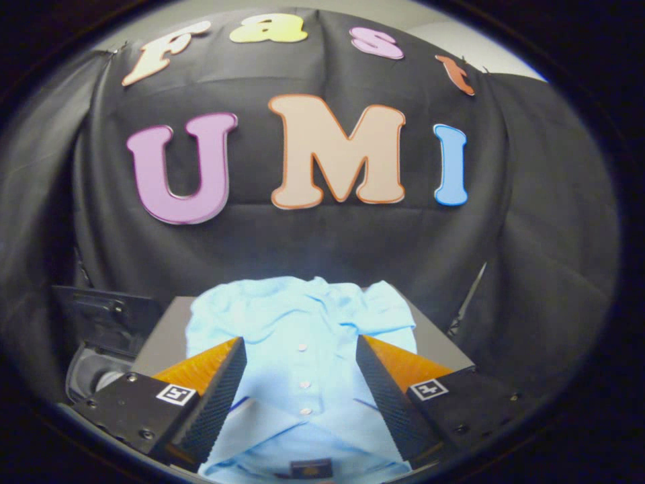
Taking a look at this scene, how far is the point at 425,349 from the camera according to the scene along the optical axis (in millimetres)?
207

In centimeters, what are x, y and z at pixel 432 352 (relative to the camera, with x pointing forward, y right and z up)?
(20.0, 13.0, -14.2)

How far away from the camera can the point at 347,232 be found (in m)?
0.527

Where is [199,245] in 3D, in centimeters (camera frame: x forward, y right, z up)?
(47.3, -29.6, -0.8)

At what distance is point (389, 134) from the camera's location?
457mm

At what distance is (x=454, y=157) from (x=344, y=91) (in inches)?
14.66

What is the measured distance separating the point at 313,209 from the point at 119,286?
0.653 m

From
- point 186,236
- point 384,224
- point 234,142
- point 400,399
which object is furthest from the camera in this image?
point 384,224

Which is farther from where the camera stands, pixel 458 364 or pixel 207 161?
pixel 207 161

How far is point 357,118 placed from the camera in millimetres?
431

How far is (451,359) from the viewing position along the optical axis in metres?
0.183

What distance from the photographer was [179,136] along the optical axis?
365 millimetres

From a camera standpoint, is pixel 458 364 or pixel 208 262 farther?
pixel 208 262

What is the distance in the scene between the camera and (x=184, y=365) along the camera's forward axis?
0.084 m

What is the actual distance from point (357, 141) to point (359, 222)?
0.221 meters

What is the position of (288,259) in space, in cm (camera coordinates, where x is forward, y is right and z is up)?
(52.2, -8.1, -4.7)

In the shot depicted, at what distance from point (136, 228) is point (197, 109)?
0.375m

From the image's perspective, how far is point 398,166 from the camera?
49.3 cm

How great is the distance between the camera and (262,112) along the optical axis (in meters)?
0.381

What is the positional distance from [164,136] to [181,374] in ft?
1.785

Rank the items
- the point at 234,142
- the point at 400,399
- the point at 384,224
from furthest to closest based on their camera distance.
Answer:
the point at 384,224 → the point at 234,142 → the point at 400,399

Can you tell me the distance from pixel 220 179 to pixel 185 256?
0.787ft

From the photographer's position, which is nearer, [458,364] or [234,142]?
[458,364]
